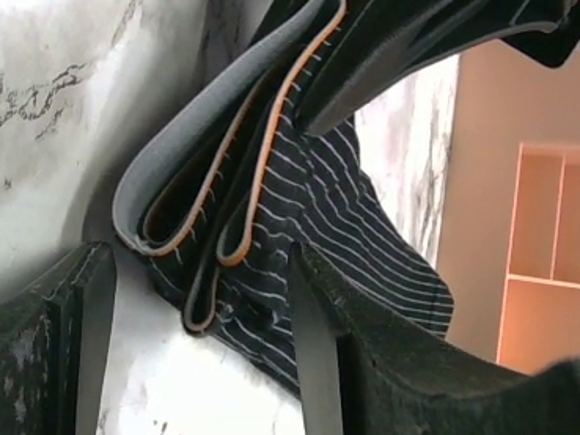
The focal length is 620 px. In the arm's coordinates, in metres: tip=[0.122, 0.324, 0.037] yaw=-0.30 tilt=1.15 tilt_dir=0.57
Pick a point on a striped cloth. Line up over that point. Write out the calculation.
Striped cloth: pixel (228, 187)
Where the gripper would land: (200, 257)
Error right in the picture ≈ 0.007 m
Error up in the picture ≈ 0.017 m
Picture right, in the arm's axes = (cos(yaw), sin(yaw)) = (cos(-0.30), sin(-0.30)) = (0.955, -0.296)
Picture up, in the arm's axes = (-sin(yaw), cos(yaw)) = (0.296, 0.955)
Move = error right × picture right + error up × picture up = 0.007 × (0.955, -0.296) + 0.017 × (0.296, 0.955) = (0.012, 0.014) m
New position = tip + move = (0.122, 0.324) + (0.012, 0.014) = (0.134, 0.338) m
Distance to move = √(0.012² + 0.014²) = 0.018 m
Already lined up (within 0.02 m)? 0.018 < 0.02, so yes
